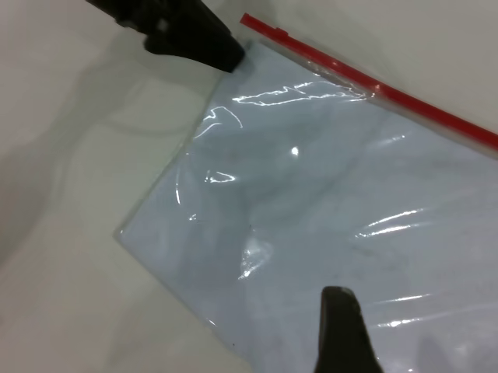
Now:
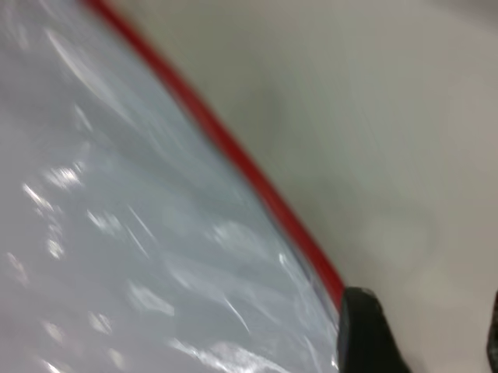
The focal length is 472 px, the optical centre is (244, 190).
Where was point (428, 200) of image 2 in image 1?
out of view
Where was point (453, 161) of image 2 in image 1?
out of view
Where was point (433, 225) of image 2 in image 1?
out of view
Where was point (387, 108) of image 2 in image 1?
out of view
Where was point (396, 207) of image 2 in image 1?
out of view
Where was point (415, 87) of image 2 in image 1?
out of view
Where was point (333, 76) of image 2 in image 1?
out of view
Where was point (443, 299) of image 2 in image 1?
out of view
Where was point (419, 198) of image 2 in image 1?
out of view
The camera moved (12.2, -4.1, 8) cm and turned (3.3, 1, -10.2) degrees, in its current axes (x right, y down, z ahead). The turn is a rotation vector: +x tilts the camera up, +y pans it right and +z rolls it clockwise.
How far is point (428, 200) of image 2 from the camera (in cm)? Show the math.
Match in image 1: out of view, so can't triangulate
Estimated depth ≈ 24.4 cm
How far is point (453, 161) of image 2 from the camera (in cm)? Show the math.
Match in image 1: out of view, so can't triangulate
Estimated depth ≈ 24.6 cm
